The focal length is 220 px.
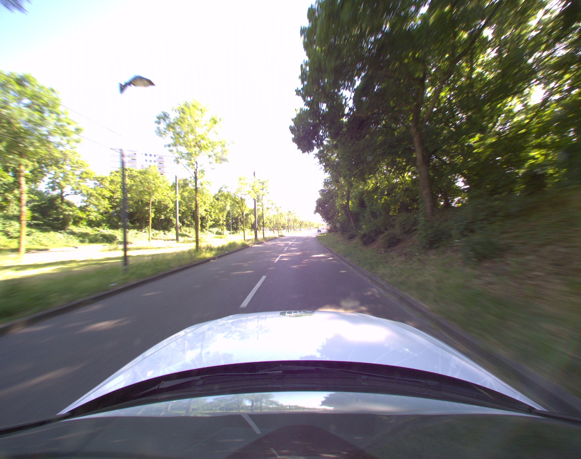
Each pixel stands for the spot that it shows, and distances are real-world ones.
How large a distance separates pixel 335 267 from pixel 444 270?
3.93m

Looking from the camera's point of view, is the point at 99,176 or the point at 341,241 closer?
the point at 341,241

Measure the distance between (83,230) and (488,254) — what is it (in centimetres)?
3742

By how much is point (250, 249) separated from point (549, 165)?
50.4 ft

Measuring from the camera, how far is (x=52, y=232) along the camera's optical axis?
23003 millimetres

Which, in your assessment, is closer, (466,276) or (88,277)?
(466,276)

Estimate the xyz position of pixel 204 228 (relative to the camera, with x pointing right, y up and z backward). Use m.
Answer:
(-25.98, 0.08, -62.63)

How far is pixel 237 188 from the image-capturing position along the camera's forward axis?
23591mm

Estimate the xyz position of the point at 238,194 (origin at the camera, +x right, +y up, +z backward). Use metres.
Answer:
(-5.22, 3.13, -20.20)

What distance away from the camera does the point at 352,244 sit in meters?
15.5

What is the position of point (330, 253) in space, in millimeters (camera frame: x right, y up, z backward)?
(2239, -1580, -13668)

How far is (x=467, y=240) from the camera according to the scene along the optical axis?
17.6 feet

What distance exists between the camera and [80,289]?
4810mm

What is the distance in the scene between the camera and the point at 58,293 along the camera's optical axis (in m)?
4.37

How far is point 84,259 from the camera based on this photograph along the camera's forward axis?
1116 centimetres

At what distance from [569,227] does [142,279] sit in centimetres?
1041

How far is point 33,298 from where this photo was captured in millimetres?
3995

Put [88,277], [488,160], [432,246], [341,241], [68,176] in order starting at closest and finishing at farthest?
1. [88,277]
2. [432,246]
3. [488,160]
4. [341,241]
5. [68,176]

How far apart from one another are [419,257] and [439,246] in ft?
2.42

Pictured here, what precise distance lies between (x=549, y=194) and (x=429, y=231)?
9.30 ft

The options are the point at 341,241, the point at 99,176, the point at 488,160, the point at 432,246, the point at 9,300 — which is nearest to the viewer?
the point at 9,300

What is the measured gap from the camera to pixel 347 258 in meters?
10.4

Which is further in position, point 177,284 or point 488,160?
point 488,160
